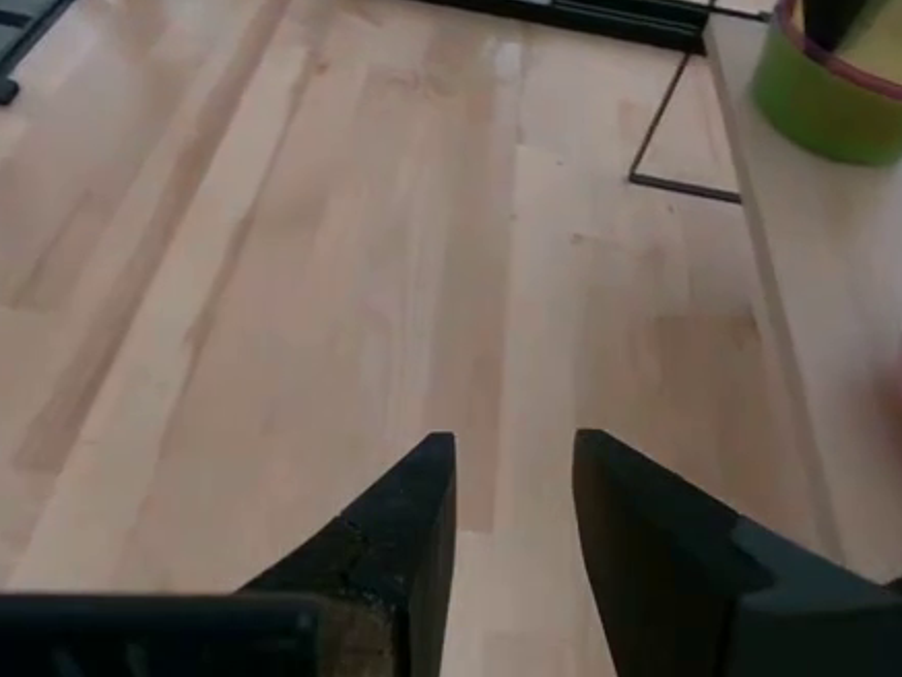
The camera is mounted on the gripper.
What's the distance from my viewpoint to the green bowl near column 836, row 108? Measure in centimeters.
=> Roughly 34.3 cm.
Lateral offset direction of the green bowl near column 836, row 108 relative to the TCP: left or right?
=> Right.
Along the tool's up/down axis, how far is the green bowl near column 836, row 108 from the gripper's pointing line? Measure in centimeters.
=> Up by 5.0 cm.
